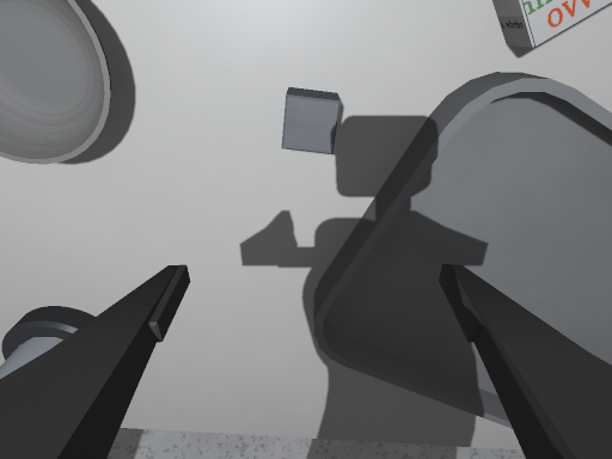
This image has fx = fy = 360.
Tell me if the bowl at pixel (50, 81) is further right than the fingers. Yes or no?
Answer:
no
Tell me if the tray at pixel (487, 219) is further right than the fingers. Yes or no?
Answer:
yes
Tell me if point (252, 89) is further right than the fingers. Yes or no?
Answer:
no
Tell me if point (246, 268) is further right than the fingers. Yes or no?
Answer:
no
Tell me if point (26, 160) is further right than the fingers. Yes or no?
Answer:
no
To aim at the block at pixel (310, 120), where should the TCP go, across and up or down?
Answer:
left by 0.2 cm and up by 0.8 cm
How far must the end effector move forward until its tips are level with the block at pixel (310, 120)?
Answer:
roughly 12.2 cm
